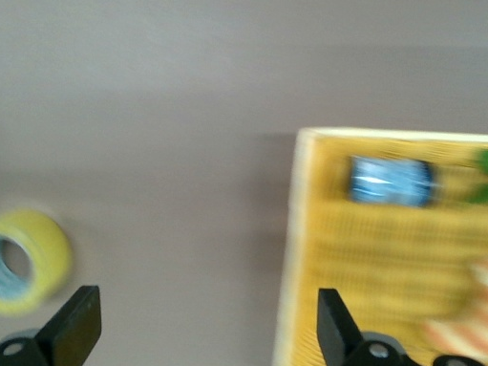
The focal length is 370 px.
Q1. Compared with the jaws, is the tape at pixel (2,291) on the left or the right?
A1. left

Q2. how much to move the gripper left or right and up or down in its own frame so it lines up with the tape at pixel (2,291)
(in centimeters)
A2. left by 26.4; down by 12.4

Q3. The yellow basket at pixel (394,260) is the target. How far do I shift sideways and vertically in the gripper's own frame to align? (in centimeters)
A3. right by 19.0; down by 7.9

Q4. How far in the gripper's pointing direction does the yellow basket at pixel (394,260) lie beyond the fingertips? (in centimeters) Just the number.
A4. 24.0

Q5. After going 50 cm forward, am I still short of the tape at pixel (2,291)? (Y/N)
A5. N

